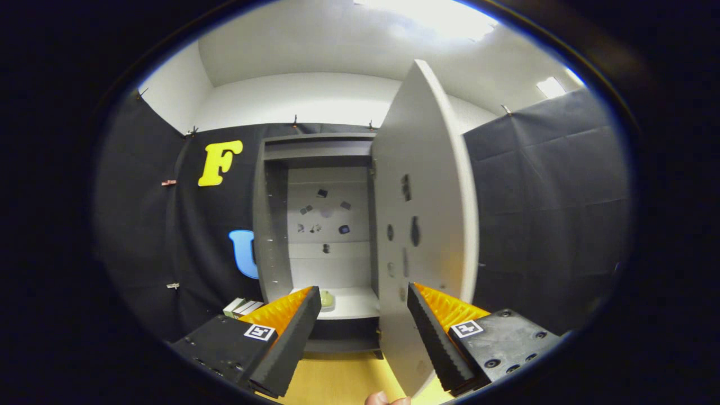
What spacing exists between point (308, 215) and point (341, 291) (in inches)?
14.67

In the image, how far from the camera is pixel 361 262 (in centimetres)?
73.3

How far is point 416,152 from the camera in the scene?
0.242m

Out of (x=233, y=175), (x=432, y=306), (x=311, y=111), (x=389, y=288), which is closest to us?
(x=432, y=306)

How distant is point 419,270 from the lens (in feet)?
0.779

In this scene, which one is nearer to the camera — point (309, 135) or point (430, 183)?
point (430, 183)

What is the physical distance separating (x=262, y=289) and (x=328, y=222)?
401 millimetres

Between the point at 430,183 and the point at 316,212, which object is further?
the point at 316,212

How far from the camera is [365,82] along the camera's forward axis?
43.47 inches

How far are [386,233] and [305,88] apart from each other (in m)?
1.270

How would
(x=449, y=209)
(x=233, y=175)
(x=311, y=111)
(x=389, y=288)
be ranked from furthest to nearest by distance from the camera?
(x=311, y=111) > (x=233, y=175) > (x=389, y=288) > (x=449, y=209)

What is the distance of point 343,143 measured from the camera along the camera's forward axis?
502 mm

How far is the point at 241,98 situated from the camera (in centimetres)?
83.5

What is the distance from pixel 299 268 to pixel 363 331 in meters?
0.391

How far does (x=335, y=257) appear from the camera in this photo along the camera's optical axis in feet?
2.357

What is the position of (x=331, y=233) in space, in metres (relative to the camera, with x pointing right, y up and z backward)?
(-0.136, -0.108, -0.728)

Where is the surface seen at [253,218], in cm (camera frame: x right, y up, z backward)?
(-29.8, -2.7, -43.3)

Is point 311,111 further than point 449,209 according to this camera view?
Yes

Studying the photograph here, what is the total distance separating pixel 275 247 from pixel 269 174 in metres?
0.271

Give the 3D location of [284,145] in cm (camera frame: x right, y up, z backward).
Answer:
(-23.4, 21.6, -47.4)

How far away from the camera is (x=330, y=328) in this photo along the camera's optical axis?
0.581 m

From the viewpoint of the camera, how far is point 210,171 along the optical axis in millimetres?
681

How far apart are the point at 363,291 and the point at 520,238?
860mm
